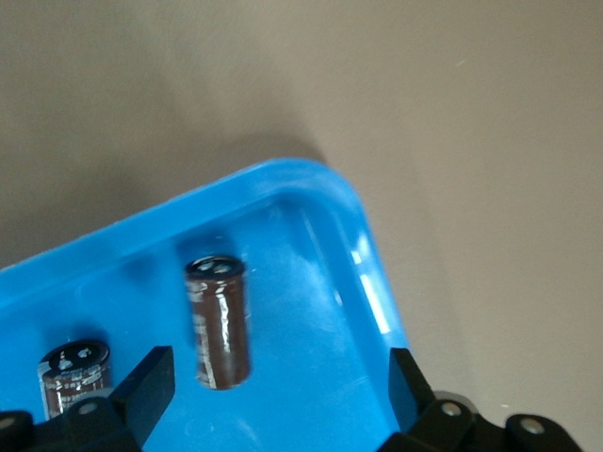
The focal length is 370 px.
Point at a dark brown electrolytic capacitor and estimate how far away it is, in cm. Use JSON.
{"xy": [214, 278], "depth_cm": 16.8}
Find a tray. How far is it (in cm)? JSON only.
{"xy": [325, 325], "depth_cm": 21.3}
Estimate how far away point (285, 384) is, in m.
0.221
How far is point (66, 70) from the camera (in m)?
0.156
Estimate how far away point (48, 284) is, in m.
0.151
